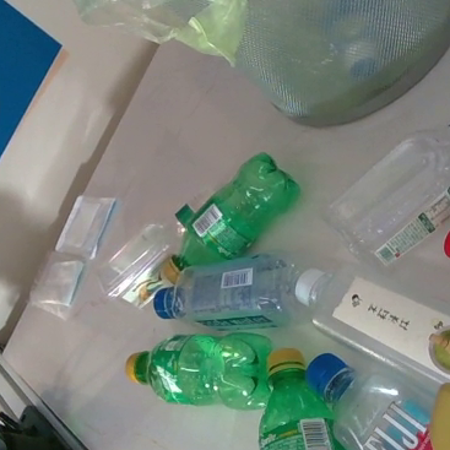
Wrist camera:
A graduated filter darkens the photo progressively toward its top edge. Which of the green Sprite bottle seen at column 228, row 223 or the blue cap seen at column 326, row 364 gets darkened more?
1. the green Sprite bottle 2. the blue cap
=> 1
To push the green Sprite bottle seen at column 228, row 223 toward the blue cap seen at column 326, row 364, which side of the green Sprite bottle seen at column 228, row 223 does my hand go on, left or right, from the camera's view?
1. right 2. left
=> 2
If the image were rotated 180 degrees in its own plane, which side of the green Sprite bottle seen at column 228, row 223 would the blue cap seen at column 326, row 364 be on, left or right?
1. right 2. left
=> 2
